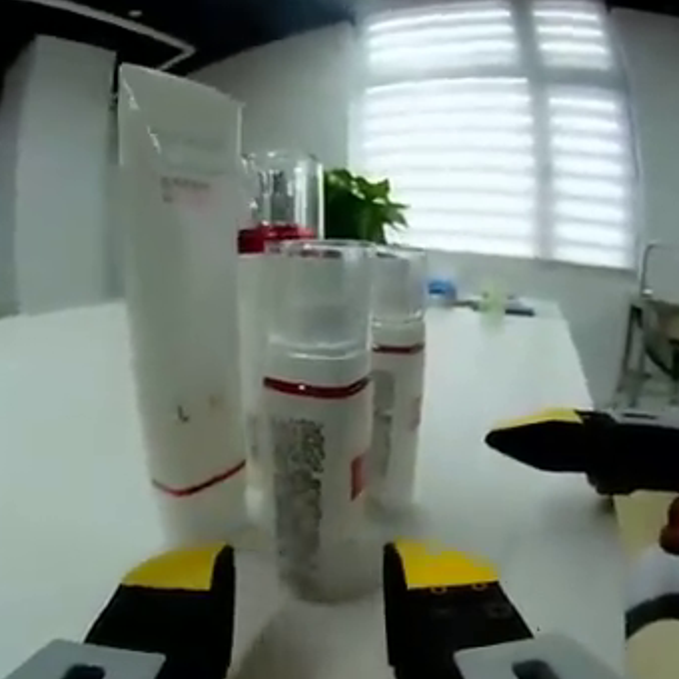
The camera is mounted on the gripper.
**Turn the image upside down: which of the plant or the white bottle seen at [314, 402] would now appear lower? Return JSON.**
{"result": "the plant"}

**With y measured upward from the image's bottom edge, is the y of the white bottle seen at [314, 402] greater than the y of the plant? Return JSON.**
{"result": "no"}

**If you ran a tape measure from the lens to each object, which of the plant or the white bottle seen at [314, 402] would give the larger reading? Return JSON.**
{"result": "the plant"}

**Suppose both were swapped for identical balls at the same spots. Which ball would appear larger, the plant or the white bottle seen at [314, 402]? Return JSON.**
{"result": "the white bottle"}

